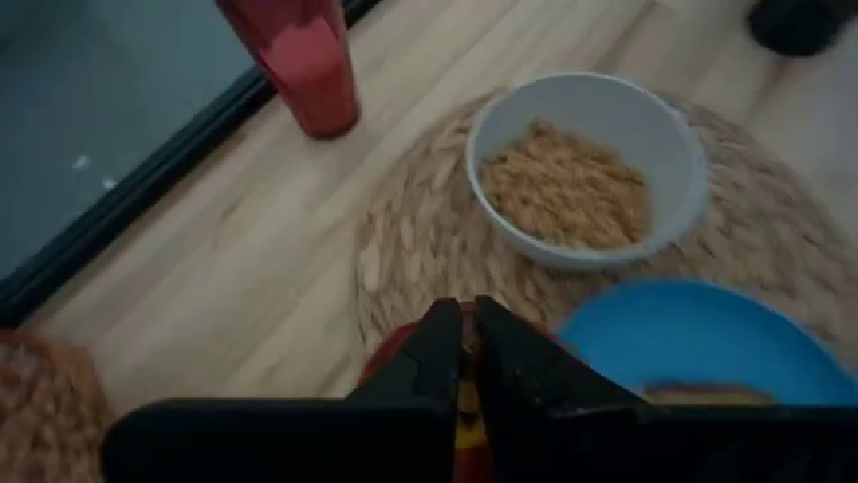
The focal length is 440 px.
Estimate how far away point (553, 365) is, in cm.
7.0
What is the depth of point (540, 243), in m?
0.267
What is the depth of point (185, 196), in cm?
40.3
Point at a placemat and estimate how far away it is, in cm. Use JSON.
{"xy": [767, 247], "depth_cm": 33.7}
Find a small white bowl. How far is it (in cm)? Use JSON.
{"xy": [594, 105], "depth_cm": 33.2}
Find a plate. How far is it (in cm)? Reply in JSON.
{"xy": [662, 330], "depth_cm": 29.9}
